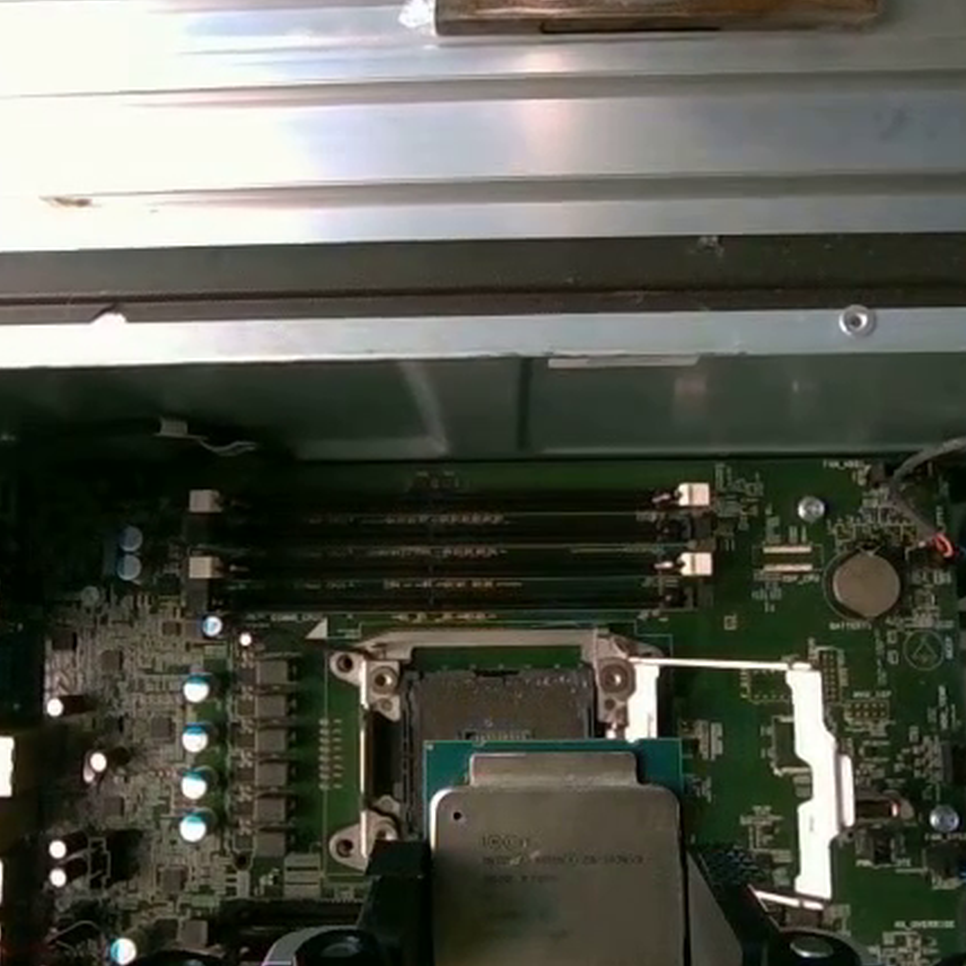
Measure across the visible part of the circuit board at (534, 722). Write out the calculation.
Actual span ~ 27.7 cm
Endpoints: (72, 735), (961, 711)
Span in pixels = sqrt((961 - 72)**2 + (735 - 711)**2) = 889 px
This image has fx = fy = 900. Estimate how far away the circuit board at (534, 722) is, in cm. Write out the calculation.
Distance = focal length * actual span / span in pixels = 900 * 27.7 / 889 = 28.0 cm
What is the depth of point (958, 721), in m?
0.272
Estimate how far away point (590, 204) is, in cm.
31.1
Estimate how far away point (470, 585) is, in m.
0.280
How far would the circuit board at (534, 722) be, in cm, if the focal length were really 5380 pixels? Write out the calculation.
Distance = focal length * actual span / span in pixels = 5380 * 27.7 / 889 = 167.6 cm
